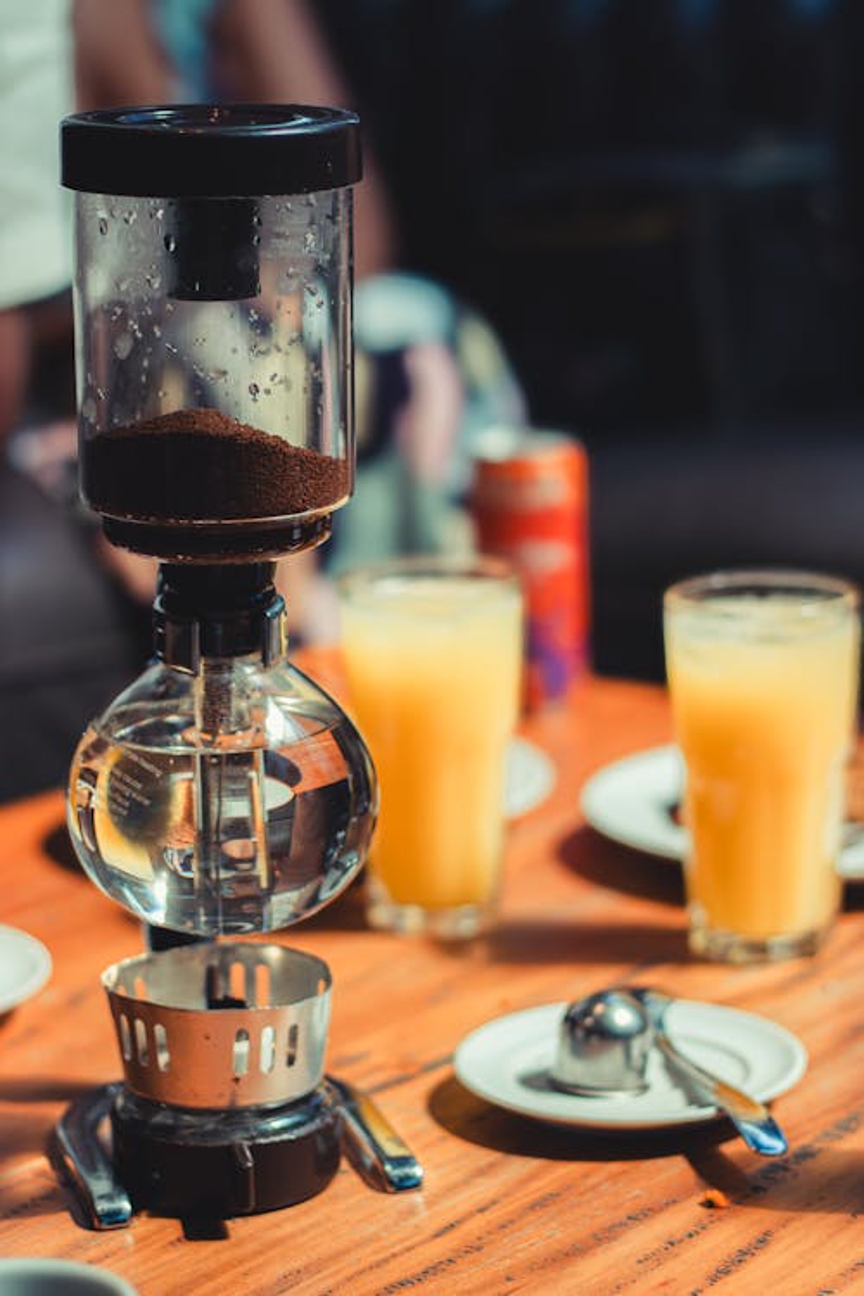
Input: Camera-to-tall drinking glass at pixel <764, 752> range?
Output: 4.0 ft.
Input: Tell me the distance from the camera to the black plastic lid at pixel <209, 149>.
Output: 3.1 ft.
Input: I'd like the distance from the camera to the glass of orange juice at pixel <436, 733>.
Output: 4.2 ft.
Input: Tell me the distance from the viewpoint to the siphon coffee maker at pixel <216, 685>.
Output: 3.4 ft.
Input: which is deeper the spot at pixel <472, 946> or the white plate at pixel <664, 1103>
Output: The spot at pixel <472, 946>.
Input: Am I right that the spot at pixel <717, 911> is closer to the camera than the red can at pixel <541, 546>, or not? (yes/no)
Output: Yes.
